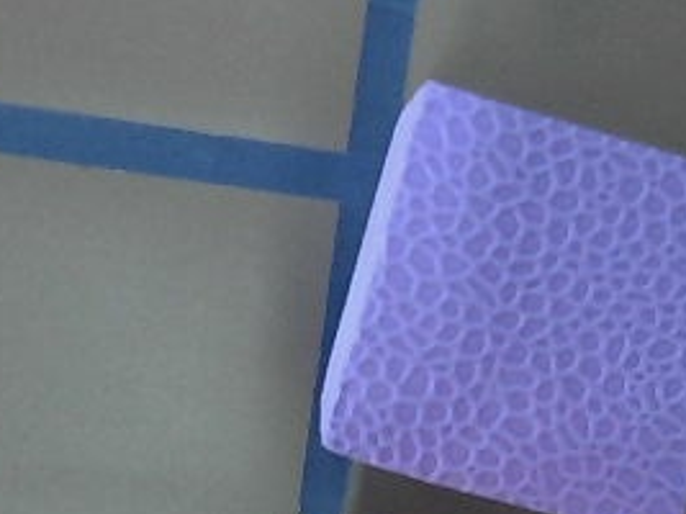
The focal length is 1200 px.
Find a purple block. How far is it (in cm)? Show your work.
Location: (553, 286)
Opposite edges: (492, 497), (598, 134)
Apparent size = √((598 − 492)² + (497 − 134)²) = 378 px
Physical size ≈ 5.8 cm
Distance from the camera = focal length × physical size ÷ apparent size = 1200 × 5.8 ÷ 378 = 18.4 cm
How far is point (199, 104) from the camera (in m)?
0.239
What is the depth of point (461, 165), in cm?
18.1
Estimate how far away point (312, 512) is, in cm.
25.2
